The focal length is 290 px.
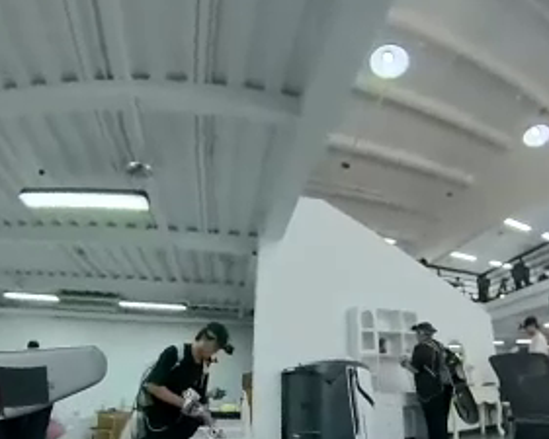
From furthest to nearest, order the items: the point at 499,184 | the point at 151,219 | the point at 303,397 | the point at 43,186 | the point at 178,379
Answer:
1. the point at 499,184
2. the point at 151,219
3. the point at 43,186
4. the point at 303,397
5. the point at 178,379

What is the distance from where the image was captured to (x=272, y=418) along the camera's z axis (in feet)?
7.169

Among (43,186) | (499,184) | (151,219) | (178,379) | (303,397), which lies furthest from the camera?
(499,184)

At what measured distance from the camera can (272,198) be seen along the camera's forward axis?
2.595 meters

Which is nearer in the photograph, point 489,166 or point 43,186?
point 43,186

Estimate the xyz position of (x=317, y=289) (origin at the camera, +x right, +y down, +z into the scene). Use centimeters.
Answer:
(51.2, 82.4, 343.6)

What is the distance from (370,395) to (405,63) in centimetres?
415.8

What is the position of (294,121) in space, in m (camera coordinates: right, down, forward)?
(0.116, -0.617, 1.920)

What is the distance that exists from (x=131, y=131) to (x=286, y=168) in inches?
46.47

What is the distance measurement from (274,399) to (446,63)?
5810mm

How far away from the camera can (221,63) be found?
1804 millimetres

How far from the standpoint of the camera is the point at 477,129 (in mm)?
5686

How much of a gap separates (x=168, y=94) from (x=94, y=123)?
74.0cm

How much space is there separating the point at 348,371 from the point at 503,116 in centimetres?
626.1

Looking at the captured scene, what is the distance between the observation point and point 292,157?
211.9 centimetres

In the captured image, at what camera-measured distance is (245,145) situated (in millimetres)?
2386

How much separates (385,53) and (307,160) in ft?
9.219

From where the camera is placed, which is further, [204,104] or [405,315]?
[405,315]

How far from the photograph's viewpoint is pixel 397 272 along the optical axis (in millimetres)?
4154

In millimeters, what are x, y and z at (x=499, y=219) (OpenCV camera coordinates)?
(5219, -321, 6007)

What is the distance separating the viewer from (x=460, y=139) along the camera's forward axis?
19.737 feet

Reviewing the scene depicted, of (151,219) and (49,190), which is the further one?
(151,219)

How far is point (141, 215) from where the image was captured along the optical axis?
318.6 cm
